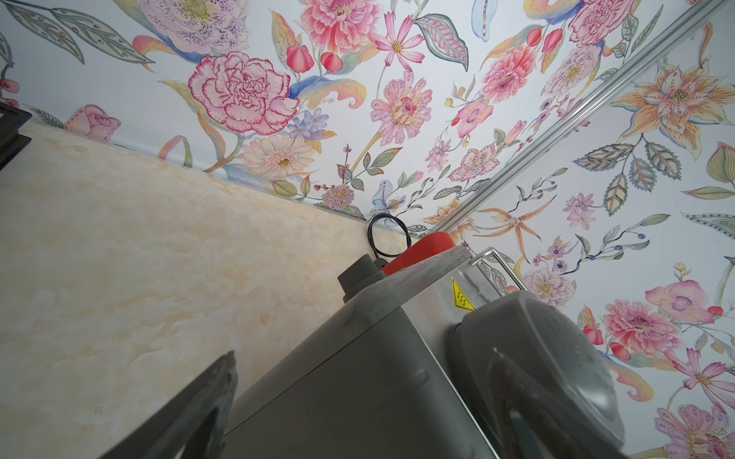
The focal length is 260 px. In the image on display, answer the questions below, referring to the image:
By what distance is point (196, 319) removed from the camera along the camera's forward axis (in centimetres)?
31.7

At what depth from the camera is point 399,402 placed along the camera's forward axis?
11.4 cm

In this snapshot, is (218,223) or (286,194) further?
(286,194)

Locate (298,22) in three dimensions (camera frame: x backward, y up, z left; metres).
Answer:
(-0.370, 0.272, 0.094)

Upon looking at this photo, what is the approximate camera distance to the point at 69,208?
30.1 centimetres

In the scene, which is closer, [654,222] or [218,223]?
[218,223]

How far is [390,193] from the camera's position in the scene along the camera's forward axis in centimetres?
73.2

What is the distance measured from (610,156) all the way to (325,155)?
2.453ft

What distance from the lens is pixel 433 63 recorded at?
489 mm

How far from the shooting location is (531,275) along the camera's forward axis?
2.490 ft

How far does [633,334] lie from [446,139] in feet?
2.00

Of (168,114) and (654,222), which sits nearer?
(168,114)

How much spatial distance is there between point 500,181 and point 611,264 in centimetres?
35.3

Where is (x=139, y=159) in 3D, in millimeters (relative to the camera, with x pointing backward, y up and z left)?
(-398, 93, 347)

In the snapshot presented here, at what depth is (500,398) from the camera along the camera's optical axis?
90 mm

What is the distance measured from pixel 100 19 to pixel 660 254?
107.4 cm

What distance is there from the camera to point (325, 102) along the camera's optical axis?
47.3 cm
